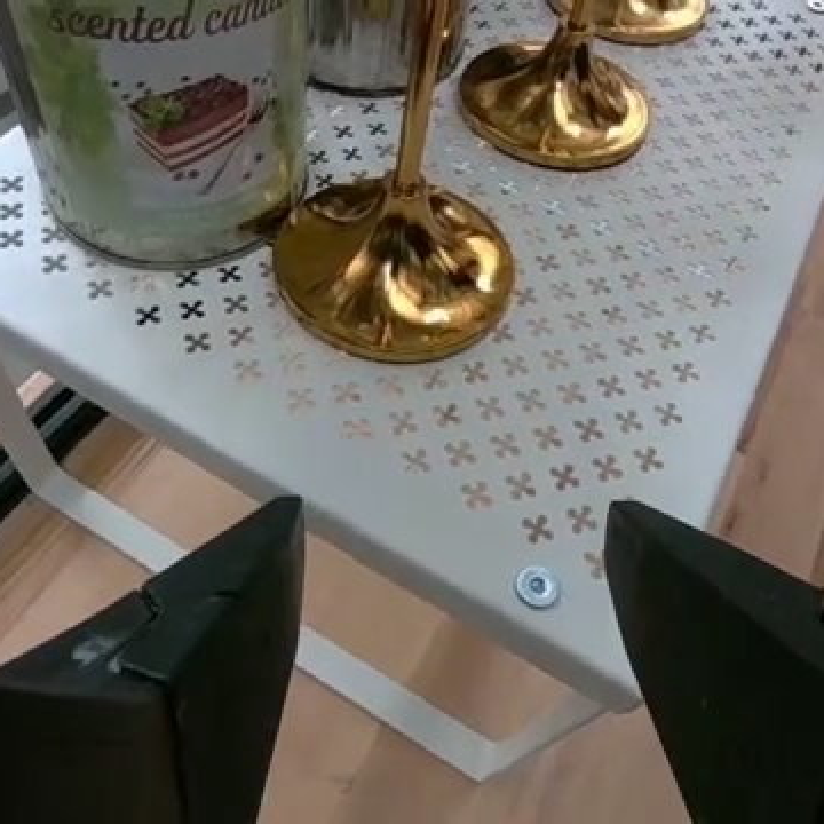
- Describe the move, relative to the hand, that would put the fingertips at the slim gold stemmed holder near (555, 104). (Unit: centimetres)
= right: 4.2, then up: 7.0, then forward: 16.6
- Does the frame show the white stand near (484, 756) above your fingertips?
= no
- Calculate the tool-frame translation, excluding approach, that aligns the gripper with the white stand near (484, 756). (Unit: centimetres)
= right: 2.4, then down: 16.6
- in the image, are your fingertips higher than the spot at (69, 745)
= yes
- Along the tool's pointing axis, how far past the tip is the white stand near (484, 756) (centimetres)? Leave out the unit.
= 12.9
